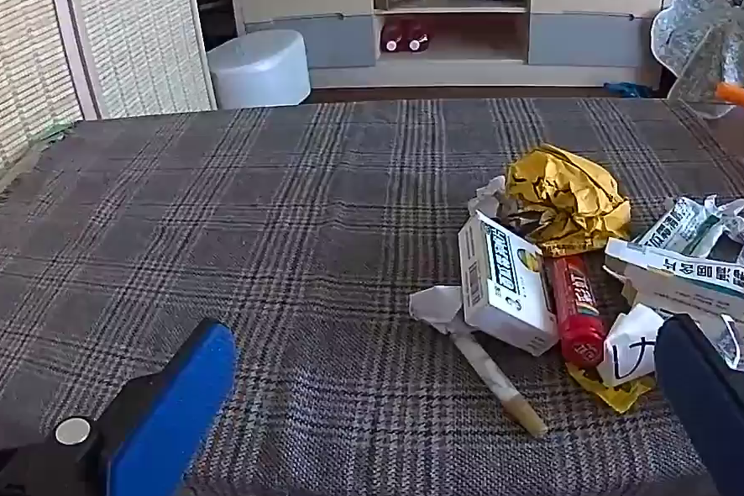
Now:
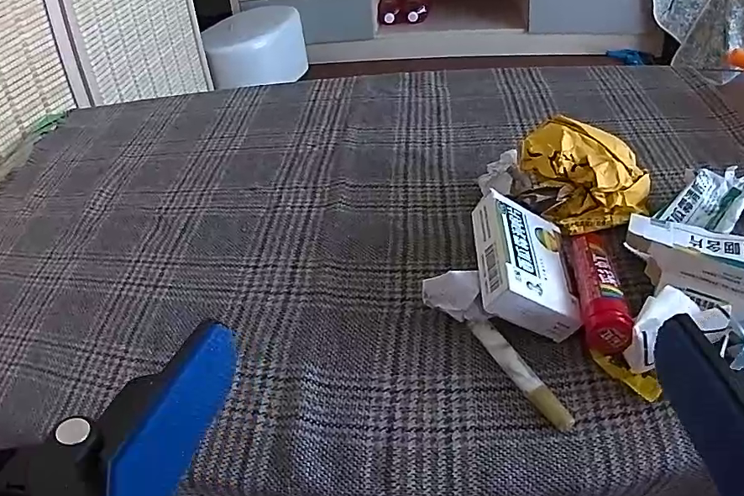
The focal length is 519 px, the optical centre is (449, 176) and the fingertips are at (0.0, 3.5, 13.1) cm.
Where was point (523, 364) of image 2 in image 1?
[501, 375]
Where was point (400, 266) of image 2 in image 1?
[390, 282]
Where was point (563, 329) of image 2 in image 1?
[541, 343]
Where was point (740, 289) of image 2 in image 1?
[711, 310]
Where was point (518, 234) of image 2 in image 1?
[501, 253]
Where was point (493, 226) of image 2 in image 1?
[477, 245]
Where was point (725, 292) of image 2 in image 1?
[697, 312]
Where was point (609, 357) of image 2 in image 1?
[583, 371]
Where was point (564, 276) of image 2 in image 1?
[543, 294]
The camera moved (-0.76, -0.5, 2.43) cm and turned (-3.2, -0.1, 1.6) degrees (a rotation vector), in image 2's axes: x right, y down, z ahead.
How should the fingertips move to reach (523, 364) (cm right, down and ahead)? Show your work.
Same point in image 1: (501, 375)
Lens distortion: too large to triangulate
Depth ≈ 30.1 cm
Right of the camera ≈ 4.5 cm
Down from the camera ≈ 11.5 cm
From the fingertips = (right, down, depth) - fingertips = (4.5, 11.5, 30.1) - (0.0, 3.5, 13.1) = (4.5, 8.0, 17.0) cm
Between the fingers? no
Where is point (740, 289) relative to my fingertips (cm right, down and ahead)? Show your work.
Same point in image 1: (711, 310)
Lens distortion: too large to triangulate
Depth ≈ 30.3 cm
Right of the camera ≈ 19.6 cm
Down from the camera ≈ 7.6 cm
From the fingertips = (right, down, depth) - fingertips = (19.6, 7.6, 30.3) - (0.0, 3.5, 13.1) = (19.6, 4.1, 17.2) cm
Between the fingers? no
